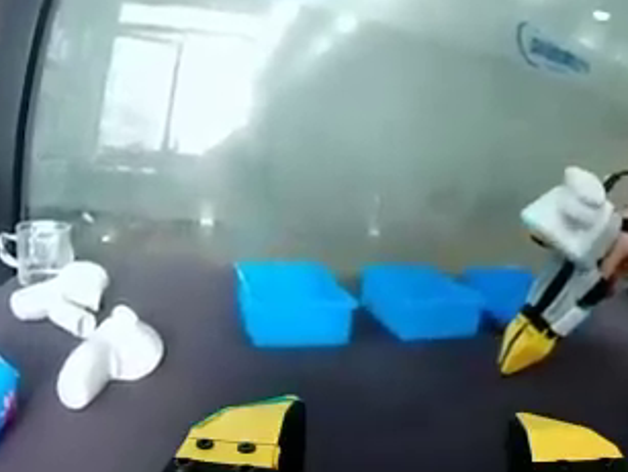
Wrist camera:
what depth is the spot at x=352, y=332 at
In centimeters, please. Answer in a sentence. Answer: The photo places the spot at x=352, y=332 at a depth of 52.3 centimetres.
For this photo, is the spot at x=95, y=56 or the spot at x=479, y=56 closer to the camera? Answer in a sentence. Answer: For the spot at x=95, y=56 versus the spot at x=479, y=56, closer to the camera is the spot at x=95, y=56.
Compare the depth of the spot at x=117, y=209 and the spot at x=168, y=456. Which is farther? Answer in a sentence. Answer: From the camera's viewpoint, the farther of the spot at x=117, y=209 and the spot at x=168, y=456 is the spot at x=117, y=209.
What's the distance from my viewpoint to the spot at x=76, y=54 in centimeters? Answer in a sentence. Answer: In this image, the depth of the spot at x=76, y=54 is roughly 61.4 centimetres.
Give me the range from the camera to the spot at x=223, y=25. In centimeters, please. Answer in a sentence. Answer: The spot at x=223, y=25 sits 66.5 centimetres from the camera.
